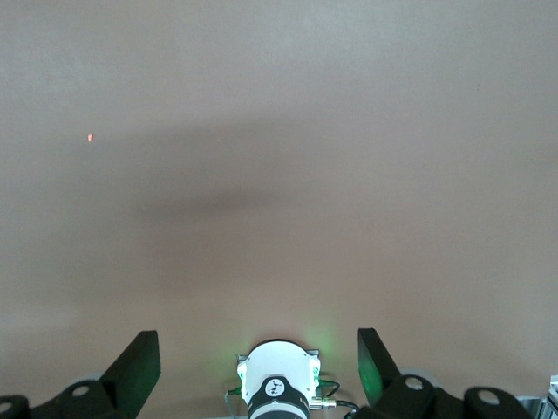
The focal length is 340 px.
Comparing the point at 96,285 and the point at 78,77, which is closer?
the point at 78,77

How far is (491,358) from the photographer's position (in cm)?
75.4

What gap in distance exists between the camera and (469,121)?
0.556 metres

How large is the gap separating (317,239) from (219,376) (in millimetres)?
418

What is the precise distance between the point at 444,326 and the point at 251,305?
41.5 centimetres

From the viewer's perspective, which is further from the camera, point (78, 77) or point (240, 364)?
point (240, 364)

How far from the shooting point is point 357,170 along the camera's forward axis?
1.936 ft

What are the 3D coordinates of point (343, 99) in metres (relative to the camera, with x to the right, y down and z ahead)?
(0.100, -0.180, 0.545)

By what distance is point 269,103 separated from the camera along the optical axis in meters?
0.548

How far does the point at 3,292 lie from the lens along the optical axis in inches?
27.33

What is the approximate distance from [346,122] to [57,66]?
471mm

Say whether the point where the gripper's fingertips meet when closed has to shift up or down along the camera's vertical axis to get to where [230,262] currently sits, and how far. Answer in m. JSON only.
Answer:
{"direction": "down", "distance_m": 0.041}

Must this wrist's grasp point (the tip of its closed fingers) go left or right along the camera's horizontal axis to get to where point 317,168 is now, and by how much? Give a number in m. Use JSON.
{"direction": "right", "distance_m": 0.075}

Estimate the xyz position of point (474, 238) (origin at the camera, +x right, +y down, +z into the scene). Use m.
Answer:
(0.369, 0.053, 0.638)

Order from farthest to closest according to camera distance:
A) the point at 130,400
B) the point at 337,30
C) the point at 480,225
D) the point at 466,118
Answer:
the point at 480,225, the point at 466,118, the point at 337,30, the point at 130,400

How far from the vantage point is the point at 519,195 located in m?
0.605

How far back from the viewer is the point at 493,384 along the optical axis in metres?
0.785

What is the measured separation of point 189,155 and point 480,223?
1.793ft

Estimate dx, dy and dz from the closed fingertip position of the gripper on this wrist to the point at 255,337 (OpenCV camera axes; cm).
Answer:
(-4.6, 21.6, 57.2)

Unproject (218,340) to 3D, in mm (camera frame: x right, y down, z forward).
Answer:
(-138, 283, 738)

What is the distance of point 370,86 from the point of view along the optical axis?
53.7 centimetres

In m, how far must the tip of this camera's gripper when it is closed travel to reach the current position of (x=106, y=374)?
0.070

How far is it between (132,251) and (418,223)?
550 mm

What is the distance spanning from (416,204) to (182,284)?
0.479m

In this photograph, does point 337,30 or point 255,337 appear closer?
point 337,30

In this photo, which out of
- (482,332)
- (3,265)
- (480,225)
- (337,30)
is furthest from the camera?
(482,332)

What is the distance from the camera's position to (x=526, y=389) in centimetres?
78.9
